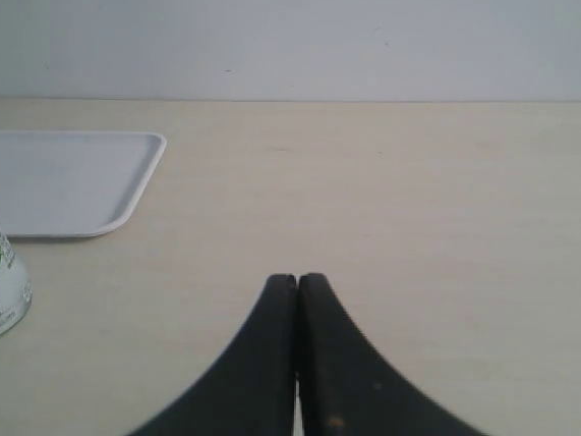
Does the end effector need a leftward or rightward shift to align with the white tray near (53, 183)?
A: right
B: left
=> B
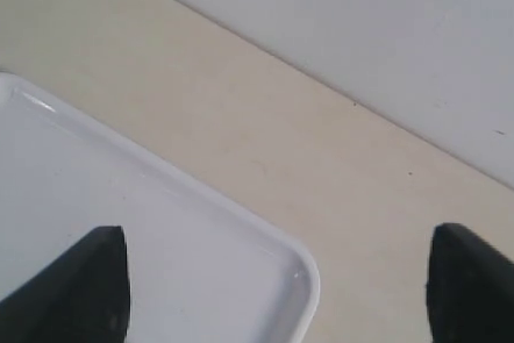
Does the end effector need a leftward or rightward shift to align with the white tray near (13, 173)?
A: left
B: right
=> A
